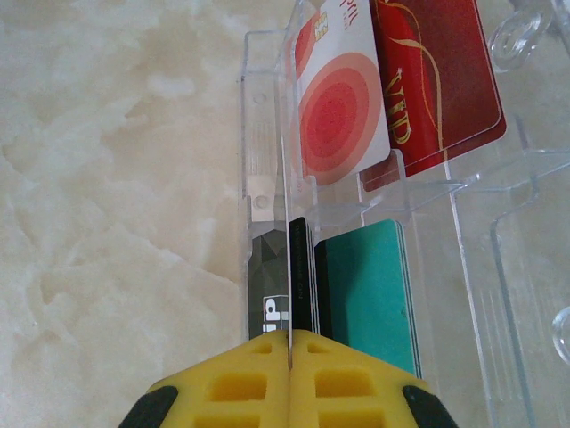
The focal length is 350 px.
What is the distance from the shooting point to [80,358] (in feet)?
0.514

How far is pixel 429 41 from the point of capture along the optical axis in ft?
0.394

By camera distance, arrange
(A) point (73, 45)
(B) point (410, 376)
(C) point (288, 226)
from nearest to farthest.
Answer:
1. (B) point (410, 376)
2. (C) point (288, 226)
3. (A) point (73, 45)

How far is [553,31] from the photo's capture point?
235 mm

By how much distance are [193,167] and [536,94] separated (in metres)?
0.215

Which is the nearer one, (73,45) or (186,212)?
(186,212)

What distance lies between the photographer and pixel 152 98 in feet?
0.639

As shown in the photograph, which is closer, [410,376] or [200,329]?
[410,376]

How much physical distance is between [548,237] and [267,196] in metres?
0.155

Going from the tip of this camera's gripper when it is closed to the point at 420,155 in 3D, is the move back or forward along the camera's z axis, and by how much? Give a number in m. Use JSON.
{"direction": "forward", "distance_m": 0.024}

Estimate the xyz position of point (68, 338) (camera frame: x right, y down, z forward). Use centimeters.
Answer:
(-9.9, 5.5, 15.9)

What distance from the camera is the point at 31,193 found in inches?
6.91

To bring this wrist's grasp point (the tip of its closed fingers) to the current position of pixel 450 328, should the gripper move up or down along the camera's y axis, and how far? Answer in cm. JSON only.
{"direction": "down", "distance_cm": 2.0}

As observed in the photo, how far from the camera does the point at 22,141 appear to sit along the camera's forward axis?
18.3 cm

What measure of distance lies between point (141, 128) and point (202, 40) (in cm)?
6.7

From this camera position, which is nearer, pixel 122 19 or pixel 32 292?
pixel 32 292

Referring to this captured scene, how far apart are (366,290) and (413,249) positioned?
81mm

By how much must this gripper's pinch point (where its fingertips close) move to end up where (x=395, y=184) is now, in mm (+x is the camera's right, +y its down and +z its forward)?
(37, -47, 25)

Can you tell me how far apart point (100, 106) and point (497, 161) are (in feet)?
0.743

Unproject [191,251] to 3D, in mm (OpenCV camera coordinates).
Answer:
(-46, 17, 173)

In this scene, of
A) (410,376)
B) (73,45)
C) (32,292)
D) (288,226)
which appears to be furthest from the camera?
(73,45)

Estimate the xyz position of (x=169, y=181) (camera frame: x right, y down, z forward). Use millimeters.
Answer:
(-60, -19, 183)

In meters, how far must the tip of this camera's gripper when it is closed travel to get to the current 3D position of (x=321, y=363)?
0.023

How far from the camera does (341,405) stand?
0.058 metres

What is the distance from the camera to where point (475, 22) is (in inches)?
4.26

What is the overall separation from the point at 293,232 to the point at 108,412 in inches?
4.56

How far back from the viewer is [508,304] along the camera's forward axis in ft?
0.585
